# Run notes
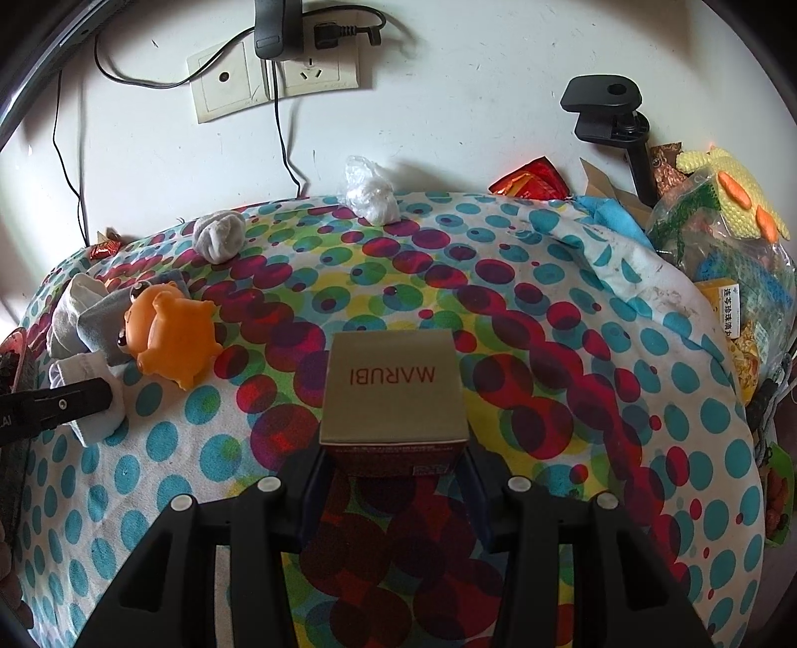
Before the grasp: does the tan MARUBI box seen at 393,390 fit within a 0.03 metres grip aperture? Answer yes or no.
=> No.
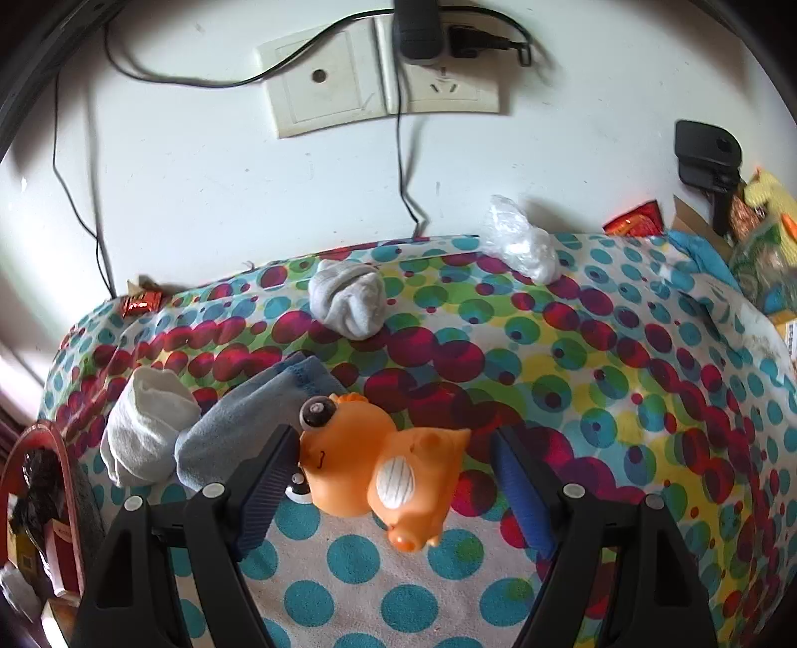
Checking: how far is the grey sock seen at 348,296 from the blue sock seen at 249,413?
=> ~0.089 metres.
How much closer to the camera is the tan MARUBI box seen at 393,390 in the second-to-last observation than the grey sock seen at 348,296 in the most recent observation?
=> 0.085 metres.
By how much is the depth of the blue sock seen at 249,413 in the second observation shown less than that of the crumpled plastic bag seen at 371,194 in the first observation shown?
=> 0.096 metres.
